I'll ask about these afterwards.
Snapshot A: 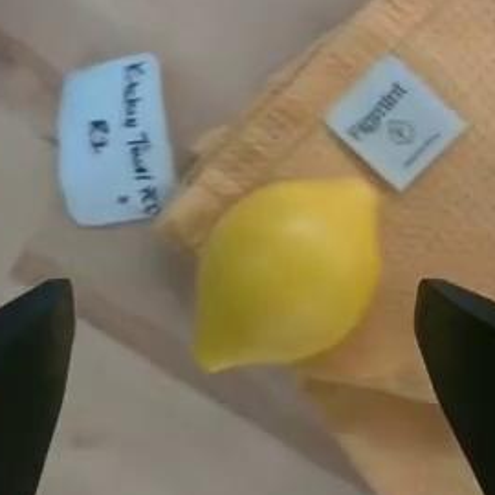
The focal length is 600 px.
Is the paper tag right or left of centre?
right
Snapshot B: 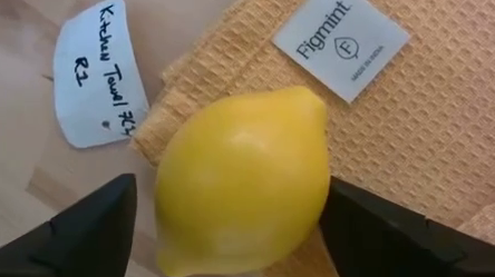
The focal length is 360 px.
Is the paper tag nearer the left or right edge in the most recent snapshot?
left
